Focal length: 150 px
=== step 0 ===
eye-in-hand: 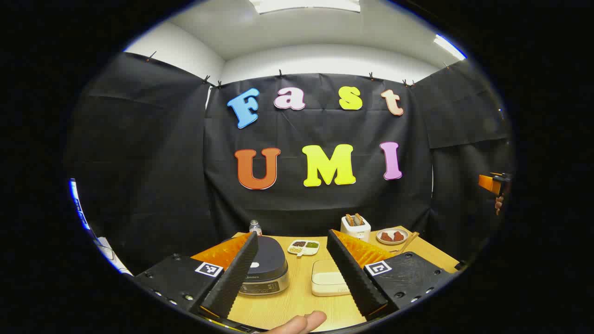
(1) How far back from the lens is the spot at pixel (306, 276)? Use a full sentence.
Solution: The spot at pixel (306, 276) appears at a camera distance of 43.3 cm.
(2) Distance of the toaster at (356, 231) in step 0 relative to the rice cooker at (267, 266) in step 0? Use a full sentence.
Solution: From the rice cooker at (267, 266) in step 0 to the toaster at (356, 231) in step 0 it is 44.0 cm.
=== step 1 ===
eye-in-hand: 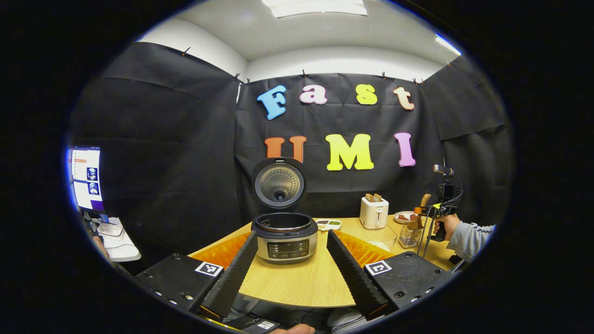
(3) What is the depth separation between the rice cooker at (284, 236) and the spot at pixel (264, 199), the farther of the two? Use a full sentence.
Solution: Relative to the camera, the spot at pixel (264, 199) is deeper than the rice cooker at (284, 236) by 19.2 cm.
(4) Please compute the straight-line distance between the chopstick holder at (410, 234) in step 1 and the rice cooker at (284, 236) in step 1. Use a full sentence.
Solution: The distance from the chopstick holder at (410, 234) in step 1 to the rice cooker at (284, 236) in step 1 is 45.7 cm.
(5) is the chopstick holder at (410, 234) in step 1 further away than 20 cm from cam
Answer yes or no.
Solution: Yes
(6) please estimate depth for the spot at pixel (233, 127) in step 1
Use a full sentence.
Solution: The distance between the lens and the spot at pixel (233, 127) in step 1 is 107.4 cm.
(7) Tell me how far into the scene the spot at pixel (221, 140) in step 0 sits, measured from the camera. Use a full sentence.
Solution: In camera coordinates, the spot at pixel (221, 140) in step 0 has a depth of 94.4 cm.
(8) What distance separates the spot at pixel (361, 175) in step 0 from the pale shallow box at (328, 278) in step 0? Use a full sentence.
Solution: The straight-line distance between the spot at pixel (361, 175) in step 0 and the pale shallow box at (328, 278) in step 0 is 73.2 cm.
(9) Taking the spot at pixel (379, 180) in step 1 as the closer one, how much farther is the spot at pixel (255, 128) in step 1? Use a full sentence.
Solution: Relative to the camera, the spot at pixel (255, 128) in step 1 is deeper than the spot at pixel (379, 180) in step 1 by 17.4 cm.
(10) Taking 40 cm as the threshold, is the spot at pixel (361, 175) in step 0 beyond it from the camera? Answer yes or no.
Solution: Yes
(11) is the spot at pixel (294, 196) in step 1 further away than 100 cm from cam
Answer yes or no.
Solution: No
